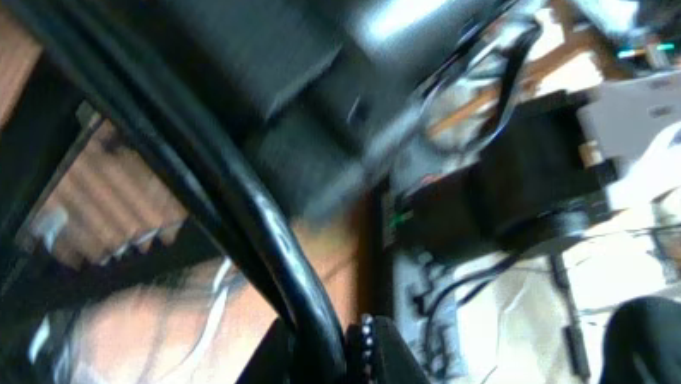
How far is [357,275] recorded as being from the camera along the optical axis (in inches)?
15.65

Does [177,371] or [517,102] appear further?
[517,102]

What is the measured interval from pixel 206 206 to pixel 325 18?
41 millimetres

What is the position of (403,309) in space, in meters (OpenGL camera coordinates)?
(0.042, -0.077, -0.377)

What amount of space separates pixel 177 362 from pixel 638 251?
3271 millimetres

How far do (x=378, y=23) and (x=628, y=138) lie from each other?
0.240 meters

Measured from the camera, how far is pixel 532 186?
1.035ft

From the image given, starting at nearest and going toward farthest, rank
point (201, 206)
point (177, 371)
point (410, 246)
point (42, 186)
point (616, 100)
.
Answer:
point (201, 206) → point (42, 186) → point (177, 371) → point (616, 100) → point (410, 246)

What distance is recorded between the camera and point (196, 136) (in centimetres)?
7.9

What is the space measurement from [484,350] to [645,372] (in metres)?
0.867

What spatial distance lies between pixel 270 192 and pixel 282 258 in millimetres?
14

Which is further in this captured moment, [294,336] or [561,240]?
[561,240]

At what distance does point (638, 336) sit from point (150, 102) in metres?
1.286

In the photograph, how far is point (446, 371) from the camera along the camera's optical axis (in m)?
0.381

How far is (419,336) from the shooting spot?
378 mm

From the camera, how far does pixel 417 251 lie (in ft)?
1.298

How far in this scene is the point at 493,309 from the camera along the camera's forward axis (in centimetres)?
214.5

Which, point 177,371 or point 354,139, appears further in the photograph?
point 177,371

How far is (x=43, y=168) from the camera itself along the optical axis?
117mm

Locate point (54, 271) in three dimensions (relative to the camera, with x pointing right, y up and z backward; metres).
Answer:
(-0.063, -0.017, -0.123)

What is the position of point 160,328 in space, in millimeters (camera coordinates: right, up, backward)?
(-90, -68, -282)

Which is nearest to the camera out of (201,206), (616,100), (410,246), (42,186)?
(201,206)

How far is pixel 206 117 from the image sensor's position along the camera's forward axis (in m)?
0.081
